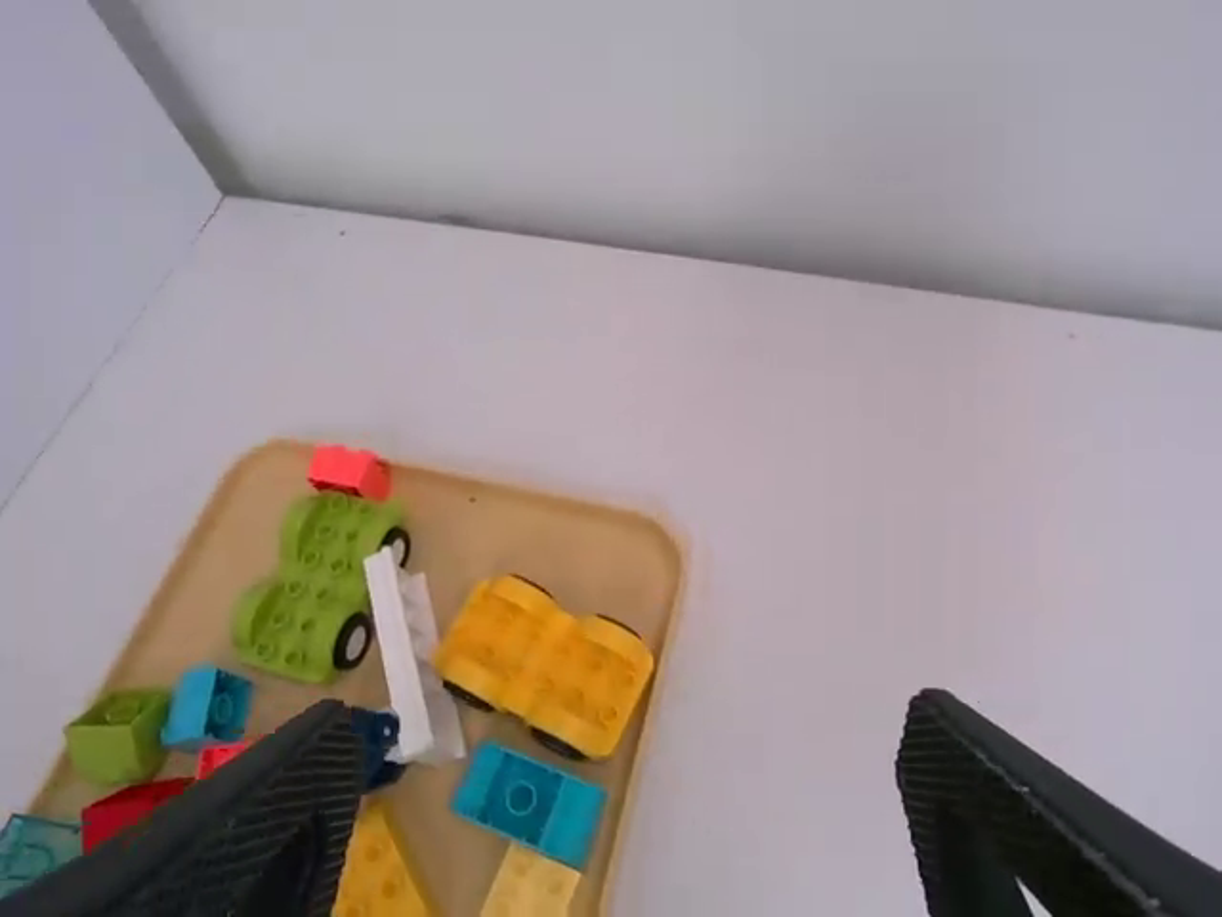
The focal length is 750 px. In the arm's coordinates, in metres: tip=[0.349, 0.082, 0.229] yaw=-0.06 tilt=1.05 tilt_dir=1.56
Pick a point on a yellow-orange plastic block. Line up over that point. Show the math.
Yellow-orange plastic block: pixel (531, 887)
Going straight down, the gripper lands at: (682, 890)
Offset right in the picture ≈ -0.061 m
Offset up in the picture ≈ 0.000 m
Picture right, in the arm's axes = (cos(yaw), sin(yaw)) = (cos(-0.06), sin(-0.06)) = (0.998, -0.060)
Picture up, in the arm's axes = (-sin(yaw), cos(yaw)) = (0.060, 0.998)
Move = offset right × picture right + offset up × picture up = -0.061 × (0.998, -0.060) + 0.000 × (0.060, 0.998) = (-0.061, 0.004) m
Target = tip + move = (0.349, 0.082) + (-0.061, 0.004) = (0.288, 0.086) m
Length of the move = √((-0.061)² + 0.004²) = 0.061 m
Lined up before moving (within 0.02 m)? 0.061 ≥ 0.02, so no
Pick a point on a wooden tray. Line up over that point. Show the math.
Wooden tray: pixel (608, 562)
Going straight down, the gripper lands at: (682, 890)
Offset right in the picture ≈ -0.032 m
Offset up in the picture ≈ 0.149 m
Picture right, in the arm's axes = (cos(yaw), sin(yaw)) = (cos(-0.06), sin(-0.06)) = (0.998, -0.060)
Picture up, in the arm's axes = (-sin(yaw), cos(yaw)) = (0.060, 0.998)
Move = offset right × picture right + offset up × picture up = -0.032 × (0.998, -0.060) + 0.149 × (0.060, 0.998) = (-0.023, 0.151) m
Target = tip + move = (0.349, 0.082) + (-0.023, 0.151) = (0.326, 0.233) m
Length of the move = √((-0.023)² + 0.151²) = 0.153 m
Lined up before moving (within 0.02 m)? 0.153 ≥ 0.02, so no
